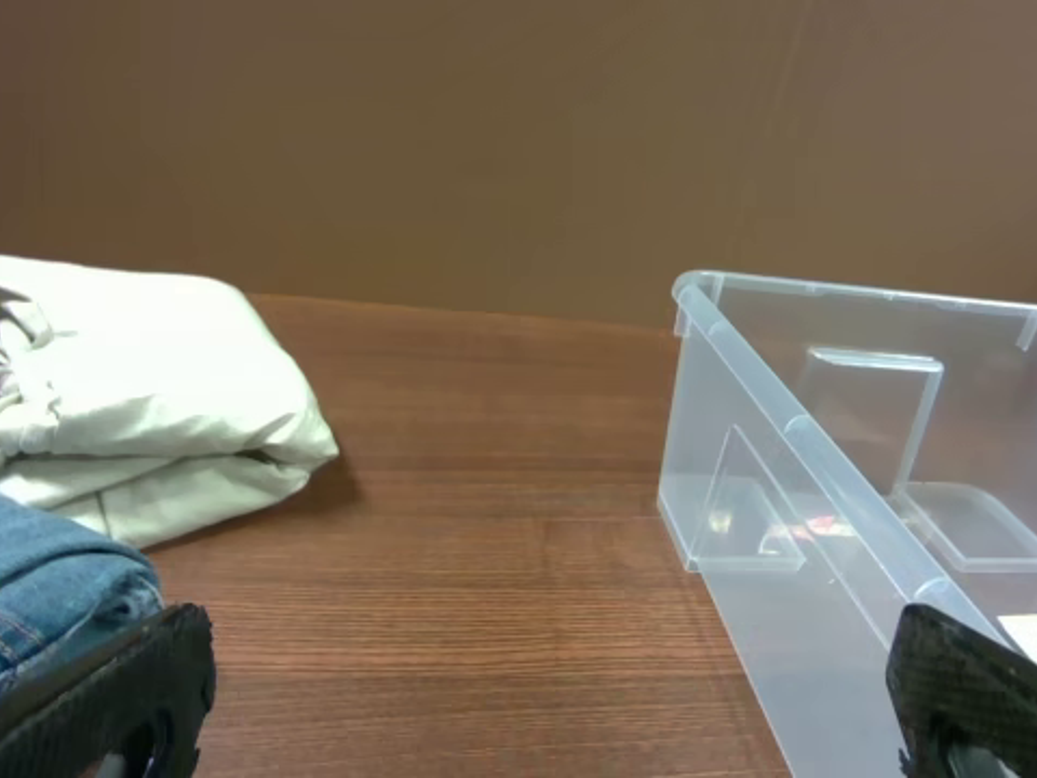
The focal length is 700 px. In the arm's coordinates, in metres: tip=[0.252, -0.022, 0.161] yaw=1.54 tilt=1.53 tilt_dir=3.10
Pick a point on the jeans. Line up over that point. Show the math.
Jeans: at (1, 586)
Going straight down, the gripper lands: below the image
Offset right in the image ≈ -0.168 m
Offset up in the image ≈ 0.103 m
Image right, in the arm's axes = (cos(yaw), sin(yaw)) = (cos(1.54), sin(1.54)) = (0.031, 1.000)
Image up, in the arm's axes = (-sin(yaw), cos(yaw)) = (-1.000, 0.031)
Move = offset right × image right + offset up × image up = -0.168 × (0.031, 1.000) + 0.103 × (-1.000, 0.031) = (-0.108, -0.165) m
Goal = tip + move = (0.252, -0.022) + (-0.108, -0.165) = (0.144, -0.187) m
Length of the move = √((-0.108)² + (-0.165)²) = 0.197 m
Lined up before the move (within 0.02 m)? 0.197 ≥ 0.02, so no
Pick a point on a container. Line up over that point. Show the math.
Container: at (893, 467)
Going straight down, the gripper lands: below the image
Offset right in the image ≈ 0.242 m
Offset up in the image ≈ 0.303 m
Image right, in the arm's axes = (cos(yaw), sin(yaw)) = (cos(1.54), sin(1.54)) = (0.031, 1.000)
Image up, in the arm's axes = (-sin(yaw), cos(yaw)) = (-1.000, 0.031)
Move = offset right × image right + offset up × image up = 0.242 × (0.031, 1.000) + 0.303 × (-1.000, 0.031) = (-0.295, 0.251) m
Goal = tip + move = (0.252, -0.022) + (-0.295, 0.251) = (-0.043, 0.229) m
Length of the move = √((-0.295)² + 0.251²) = 0.387 m
Lined up before the move (within 0.02 m)? 0.387 ≥ 0.02, so no
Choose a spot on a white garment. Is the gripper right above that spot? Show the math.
White garment: at (150, 431)
Going straight down, the gripper lands: below the image
Offset right in the image ≈ -0.165 m
Offset up in the image ≈ 0.196 m
Image right, in the arm's axes = (cos(yaw), sin(yaw)) = (cos(1.54), sin(1.54)) = (0.031, 1.000)
Image up, in the arm's axes = (-sin(yaw), cos(yaw)) = (-1.000, 0.031)
Move = offset right × image right + offset up × image up = -0.165 × (0.031, 1.000) + 0.196 × (-1.000, 0.031) = (-0.201, -0.159) m
Goal = tip + move = (0.252, -0.022) + (-0.201, -0.159) = (0.051, -0.181) m
Length of the move = √((-0.201)² + (-0.159)²) = 0.256 m
Lined up (within 0.02 m)? 0.256 ≥ 0.02, so no
